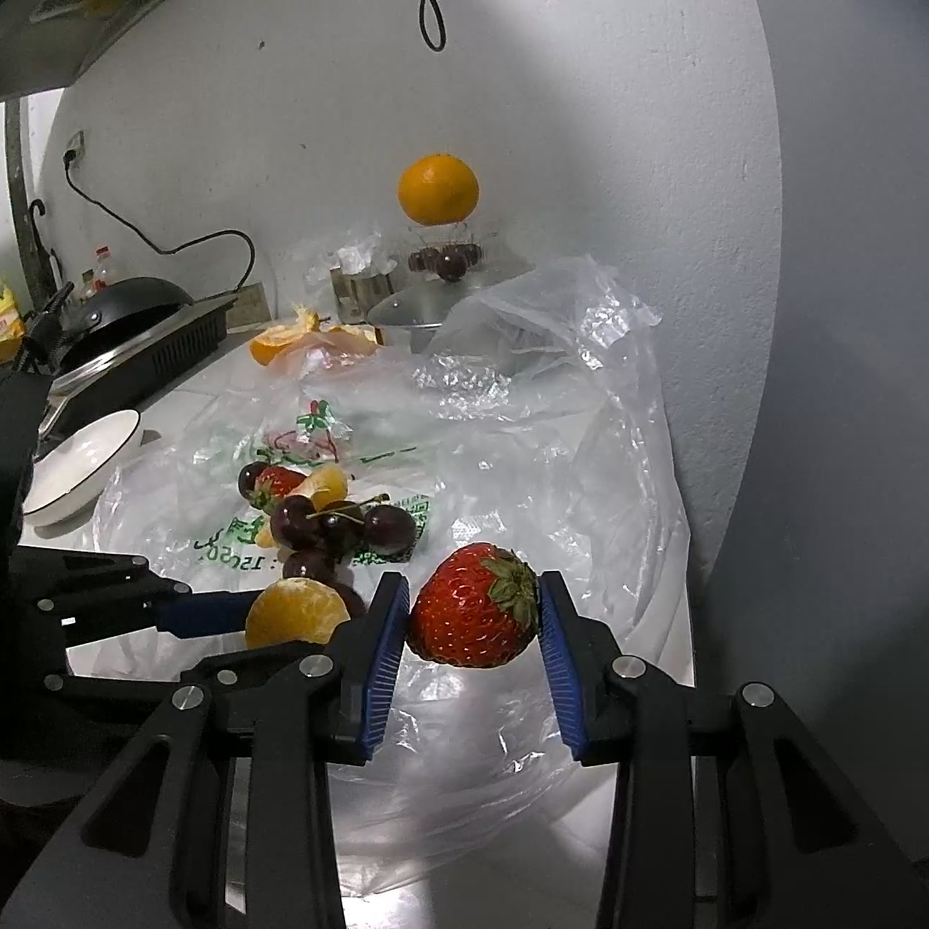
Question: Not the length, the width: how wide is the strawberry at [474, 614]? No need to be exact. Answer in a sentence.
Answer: From the image, the width of the strawberry at [474, 614] is estimated at 31 millimeters.

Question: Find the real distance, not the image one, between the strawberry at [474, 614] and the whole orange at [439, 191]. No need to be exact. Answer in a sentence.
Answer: Between the strawberry at [474, 614] and the whole orange at [439, 191], the distance is 465 millimeters.

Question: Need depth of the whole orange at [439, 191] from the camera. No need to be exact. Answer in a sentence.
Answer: In camera coordinates, the whole orange at [439, 191] has a depth of 417 millimeters.

